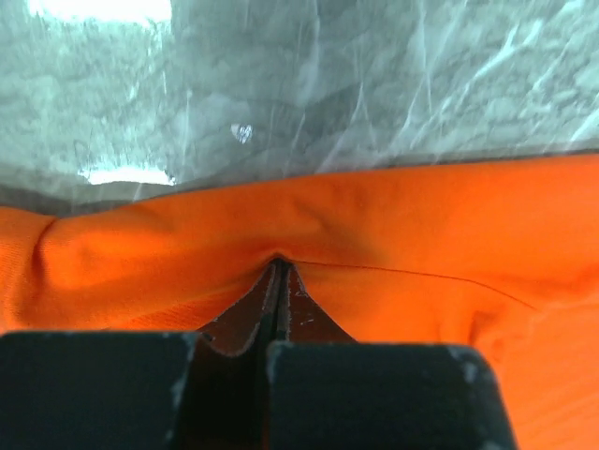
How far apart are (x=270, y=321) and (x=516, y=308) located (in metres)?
0.15

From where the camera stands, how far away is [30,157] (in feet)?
0.38

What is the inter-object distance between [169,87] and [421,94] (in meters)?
0.09

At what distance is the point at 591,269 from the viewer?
17.8cm

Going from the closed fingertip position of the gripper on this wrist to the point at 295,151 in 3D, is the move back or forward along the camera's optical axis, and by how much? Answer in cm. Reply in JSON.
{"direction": "back", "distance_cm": 1.9}

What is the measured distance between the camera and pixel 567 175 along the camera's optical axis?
152 millimetres

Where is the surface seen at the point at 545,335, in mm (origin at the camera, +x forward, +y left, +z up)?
(199, -136, -59)

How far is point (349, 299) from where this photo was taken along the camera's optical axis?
160mm

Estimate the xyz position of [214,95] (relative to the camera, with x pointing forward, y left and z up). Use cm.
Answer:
(11.6, 2.7, 4.2)

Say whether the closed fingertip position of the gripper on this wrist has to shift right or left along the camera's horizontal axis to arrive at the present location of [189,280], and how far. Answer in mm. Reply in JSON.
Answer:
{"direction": "left", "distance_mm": 34}

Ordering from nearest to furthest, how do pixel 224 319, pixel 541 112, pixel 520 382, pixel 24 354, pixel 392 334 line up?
pixel 24 354 → pixel 224 319 → pixel 541 112 → pixel 392 334 → pixel 520 382

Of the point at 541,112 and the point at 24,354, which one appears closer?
the point at 24,354

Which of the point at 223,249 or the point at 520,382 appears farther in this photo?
the point at 520,382

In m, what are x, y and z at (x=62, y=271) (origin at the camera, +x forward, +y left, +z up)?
(0.124, 0.081, -0.015)

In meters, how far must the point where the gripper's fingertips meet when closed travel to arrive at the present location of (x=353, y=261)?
0.03

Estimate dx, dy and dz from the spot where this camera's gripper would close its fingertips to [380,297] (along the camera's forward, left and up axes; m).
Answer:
(0.014, -0.043, -0.014)

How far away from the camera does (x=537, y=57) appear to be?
12.9 centimetres

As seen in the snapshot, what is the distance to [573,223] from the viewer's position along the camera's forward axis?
162mm

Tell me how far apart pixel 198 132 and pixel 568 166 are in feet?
0.49

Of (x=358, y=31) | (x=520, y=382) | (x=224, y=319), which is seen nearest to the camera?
(x=224, y=319)

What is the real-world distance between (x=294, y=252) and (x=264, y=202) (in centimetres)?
2.4

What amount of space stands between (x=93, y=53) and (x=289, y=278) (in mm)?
89

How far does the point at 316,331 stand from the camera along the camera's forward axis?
0.266 ft

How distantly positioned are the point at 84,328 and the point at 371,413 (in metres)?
0.13

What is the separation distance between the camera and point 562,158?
14.9cm

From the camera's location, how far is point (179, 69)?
0.364ft

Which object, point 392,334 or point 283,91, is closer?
point 283,91
